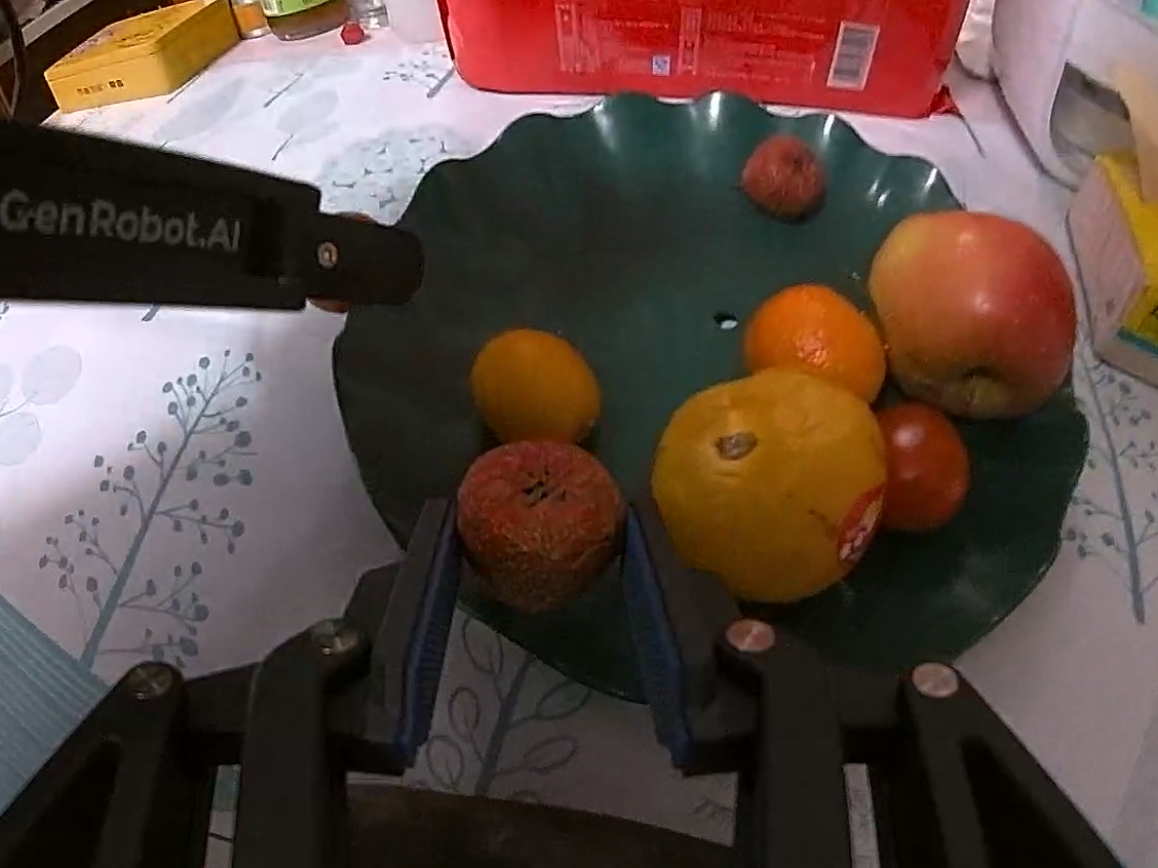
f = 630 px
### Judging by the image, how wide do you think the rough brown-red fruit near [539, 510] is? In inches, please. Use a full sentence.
The span of the rough brown-red fruit near [539, 510] from edge to edge is 1.2 inches.

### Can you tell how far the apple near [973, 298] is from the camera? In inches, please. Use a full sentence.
Seen from the camera, the apple near [973, 298] lies at a depth of 5.2 inches.

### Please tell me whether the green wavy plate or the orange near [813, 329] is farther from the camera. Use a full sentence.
Comparing the orange near [813, 329] and the green wavy plate, the more distant object is the green wavy plate.

